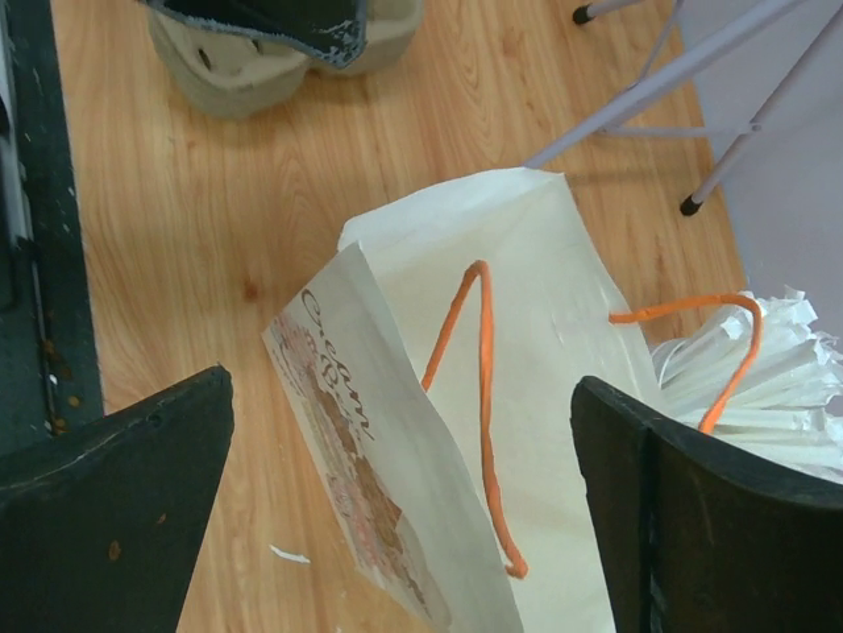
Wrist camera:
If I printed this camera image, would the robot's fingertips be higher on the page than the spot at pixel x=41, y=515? yes
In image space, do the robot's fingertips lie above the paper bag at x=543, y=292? no
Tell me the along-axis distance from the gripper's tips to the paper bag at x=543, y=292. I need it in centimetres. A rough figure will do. 11
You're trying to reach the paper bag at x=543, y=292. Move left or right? right
